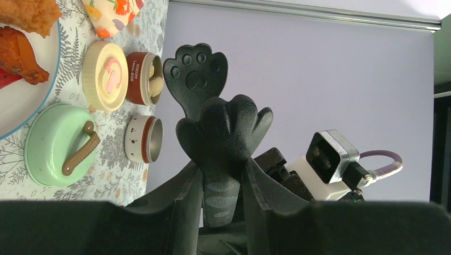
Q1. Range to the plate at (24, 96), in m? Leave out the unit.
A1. 0.227

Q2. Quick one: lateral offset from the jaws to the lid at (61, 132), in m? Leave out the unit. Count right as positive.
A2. -0.195

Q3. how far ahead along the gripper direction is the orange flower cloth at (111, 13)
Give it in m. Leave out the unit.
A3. 0.260

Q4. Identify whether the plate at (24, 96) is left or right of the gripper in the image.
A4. left

